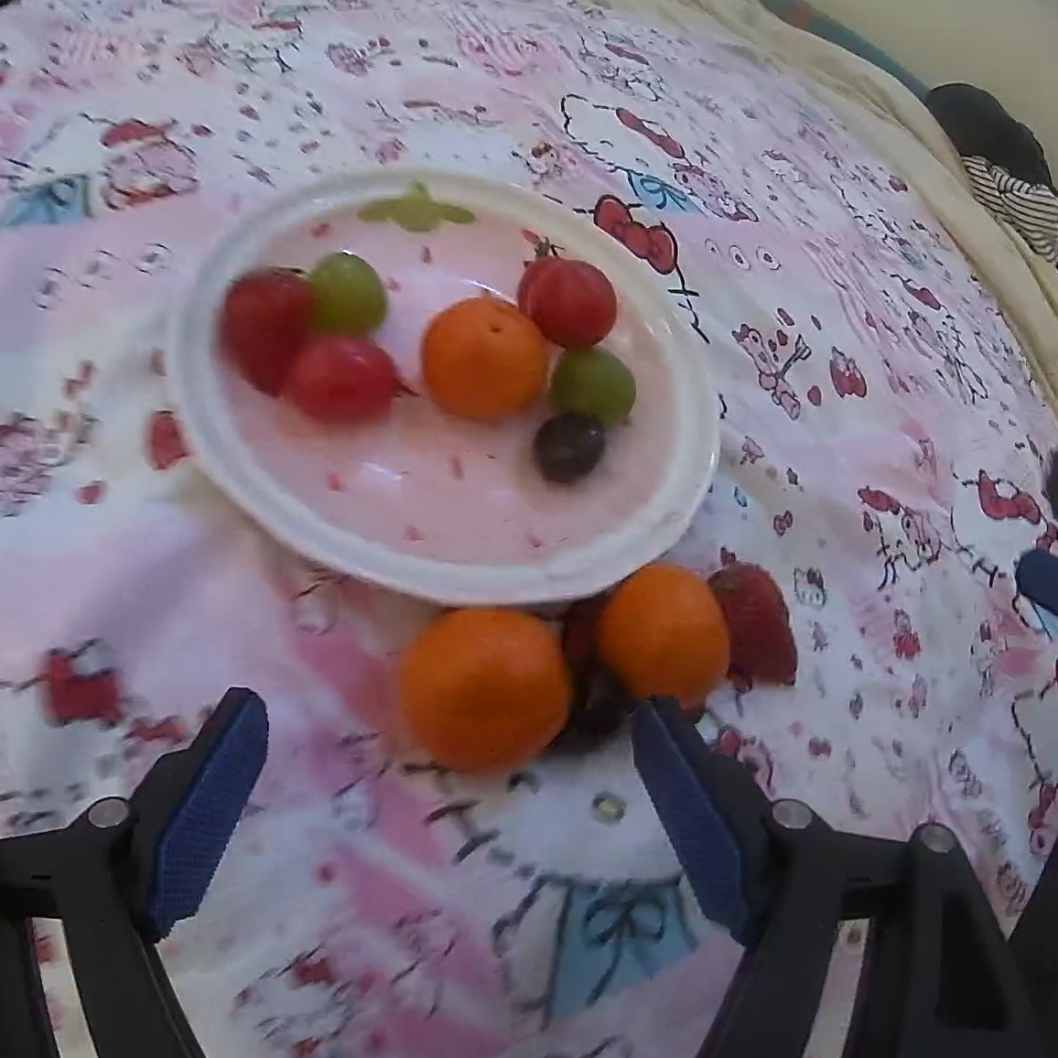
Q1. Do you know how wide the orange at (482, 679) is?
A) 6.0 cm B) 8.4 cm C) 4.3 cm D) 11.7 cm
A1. C

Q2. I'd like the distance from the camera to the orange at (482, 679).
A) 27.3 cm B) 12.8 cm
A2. B

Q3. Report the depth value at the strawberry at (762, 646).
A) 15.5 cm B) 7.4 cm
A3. A

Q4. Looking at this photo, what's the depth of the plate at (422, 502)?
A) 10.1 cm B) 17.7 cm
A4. B

